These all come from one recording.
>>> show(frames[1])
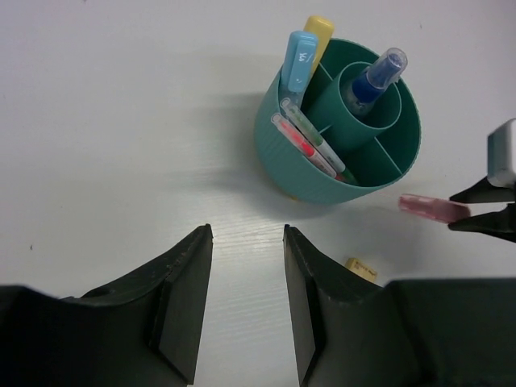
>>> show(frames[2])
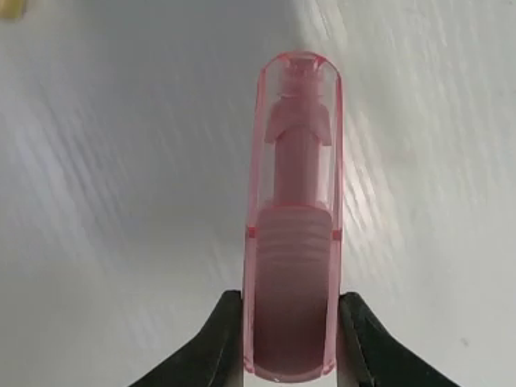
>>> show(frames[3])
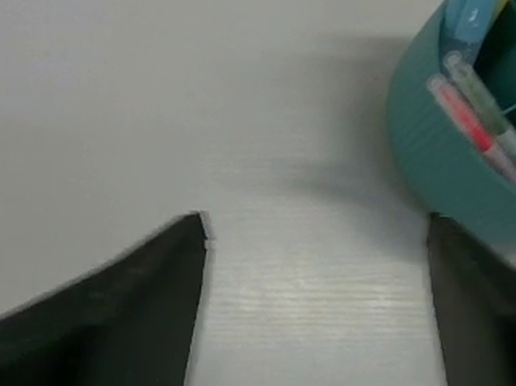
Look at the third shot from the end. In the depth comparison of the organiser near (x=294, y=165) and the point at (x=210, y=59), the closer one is the organiser near (x=294, y=165).
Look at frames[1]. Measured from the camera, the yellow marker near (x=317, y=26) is 25.2 centimetres away.
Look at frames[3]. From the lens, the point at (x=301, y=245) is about 35.0 centimetres away.
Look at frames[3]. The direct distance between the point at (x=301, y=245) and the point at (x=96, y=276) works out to 24.6 centimetres.
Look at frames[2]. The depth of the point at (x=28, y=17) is 15.8 centimetres.
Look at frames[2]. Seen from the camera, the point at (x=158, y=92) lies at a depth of 16.5 centimetres.
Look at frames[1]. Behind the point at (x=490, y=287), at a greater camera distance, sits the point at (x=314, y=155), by 22.0 centimetres.
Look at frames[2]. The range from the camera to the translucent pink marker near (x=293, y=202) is 13.2 centimetres.
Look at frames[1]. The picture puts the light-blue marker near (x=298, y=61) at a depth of 25.0 centimetres.
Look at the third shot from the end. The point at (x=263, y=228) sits 32.4 centimetres from the camera.
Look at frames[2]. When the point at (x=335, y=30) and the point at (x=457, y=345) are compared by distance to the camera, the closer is the point at (x=335, y=30).
